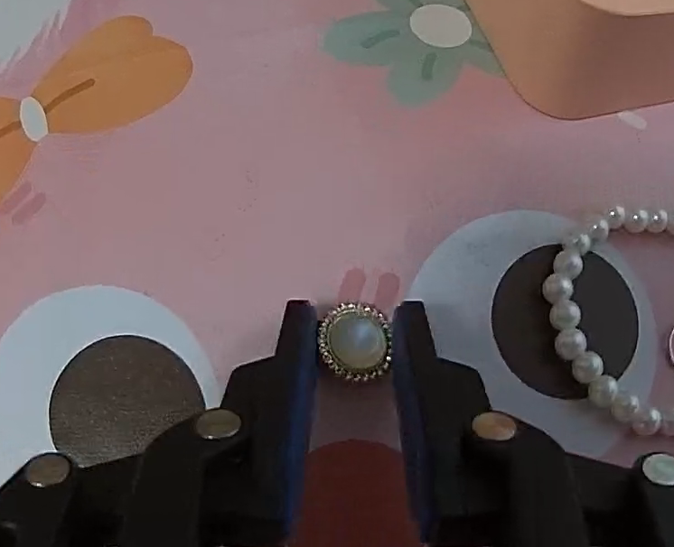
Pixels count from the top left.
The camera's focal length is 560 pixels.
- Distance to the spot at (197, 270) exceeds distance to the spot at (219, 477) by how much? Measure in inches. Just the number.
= 2.5
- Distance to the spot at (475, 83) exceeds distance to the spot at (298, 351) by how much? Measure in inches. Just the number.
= 2.2
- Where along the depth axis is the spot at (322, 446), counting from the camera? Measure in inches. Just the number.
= 4.9
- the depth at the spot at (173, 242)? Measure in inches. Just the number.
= 5.6
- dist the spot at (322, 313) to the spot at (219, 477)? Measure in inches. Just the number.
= 2.5
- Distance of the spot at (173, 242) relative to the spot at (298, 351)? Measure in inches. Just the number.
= 2.2
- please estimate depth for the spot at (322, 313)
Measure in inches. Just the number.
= 5.3
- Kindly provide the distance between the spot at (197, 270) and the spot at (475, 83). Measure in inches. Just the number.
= 3.9
